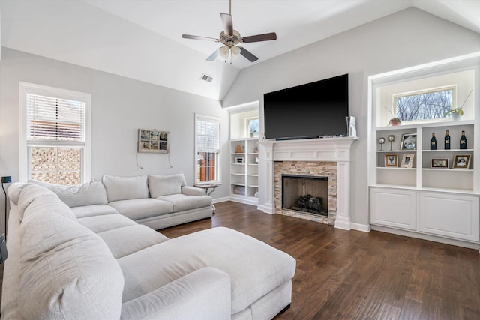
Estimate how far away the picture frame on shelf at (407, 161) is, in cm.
373.5
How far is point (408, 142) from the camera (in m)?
3.682
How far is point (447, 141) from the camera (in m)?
3.331
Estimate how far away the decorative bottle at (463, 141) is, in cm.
322.9
